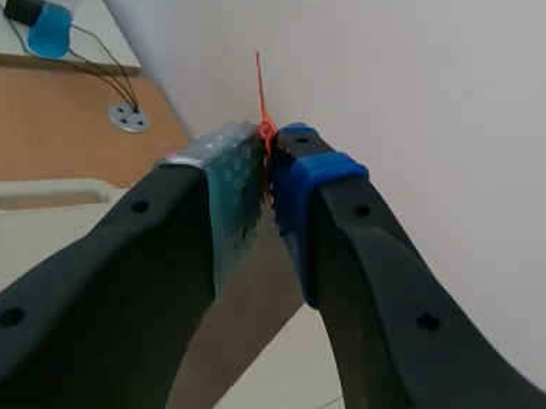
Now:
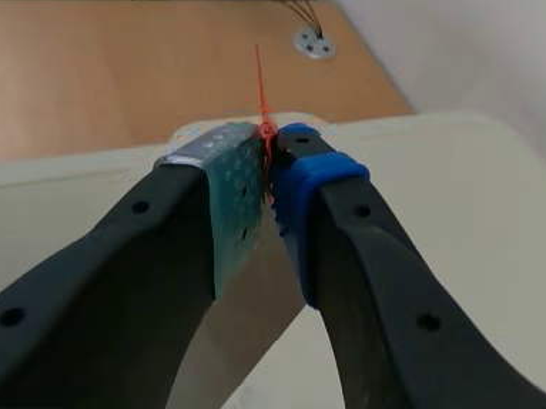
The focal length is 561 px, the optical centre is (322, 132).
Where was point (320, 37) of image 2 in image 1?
[135, 112]
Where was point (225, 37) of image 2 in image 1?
[39, 106]
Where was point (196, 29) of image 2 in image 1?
[8, 95]
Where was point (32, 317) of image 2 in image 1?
on the gripper
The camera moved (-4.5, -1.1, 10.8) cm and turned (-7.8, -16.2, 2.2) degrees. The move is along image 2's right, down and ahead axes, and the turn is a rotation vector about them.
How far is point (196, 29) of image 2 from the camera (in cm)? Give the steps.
In image 1: (8, 95)
Lens distortion: small
Corrected for the turn = (8, 95) rotated by (7.8, 16.2, -2.2) degrees = (187, 33)
Shift in x = 187 - 196 = -9 px, too small to triangulate
Estimated depth ≈ 86.8 cm
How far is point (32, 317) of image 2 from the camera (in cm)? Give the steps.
In image 1: it moves with the camera, so can't triangulate
Estimated depth ≈ 6.3 cm
